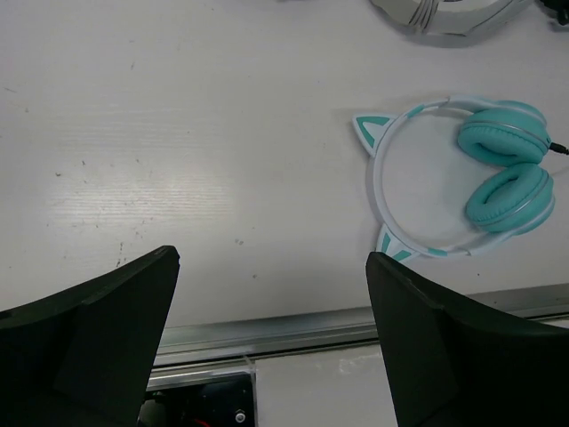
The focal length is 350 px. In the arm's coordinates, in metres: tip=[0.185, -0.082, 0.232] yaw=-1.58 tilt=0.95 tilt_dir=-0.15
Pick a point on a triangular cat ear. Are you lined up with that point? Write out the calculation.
Triangular cat ear: pixel (372, 124)
Where the gripper would land, going straight down: (236, 243)
Offset right in the picture: about 0.140 m
Offset up in the picture: about 0.127 m
Picture right, in the arm's axes = (cos(yaw), sin(yaw)) = (cos(-1.58), sin(-1.58)) = (-0.009, -1.000)
Picture up, in the arm's axes = (-sin(yaw), cos(yaw)) = (1.000, -0.009)
Move = offset right * picture right + offset up * picture up = 0.140 * (-0.009, -1.000) + 0.127 * (1.000, -0.009) = (0.126, -0.141) m
New position = tip + move = (0.185, -0.082) + (0.126, -0.141) = (0.311, -0.223) m
Length of the move = sqrt(0.126^2 + (-0.141)^2) = 0.189 m
Lined up (within 0.02 m)? 0.189 >= 0.02, so no
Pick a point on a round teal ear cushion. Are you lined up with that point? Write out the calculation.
Round teal ear cushion: pixel (524, 186)
Where the gripper would land, going straight down: (236, 243)
Offset right in the picture: about 0.287 m
Offset up in the picture: about 0.062 m
Picture right, in the arm's axes = (cos(yaw), sin(yaw)) = (cos(-1.58), sin(-1.58)) = (-0.009, -1.000)
Picture up, in the arm's axes = (-sin(yaw), cos(yaw)) = (1.000, -0.009)
Move = offset right * picture right + offset up * picture up = 0.287 * (-0.009, -1.000) + 0.062 * (1.000, -0.009) = (0.059, -0.288) m
New position = tip + move = (0.185, -0.082) + (0.059, -0.288) = (0.244, -0.370) m
Length of the move = sqrt(0.059^2 + (-0.288)^2) = 0.294 m
Lined up (within 0.02 m)? 0.294 >= 0.02, so no
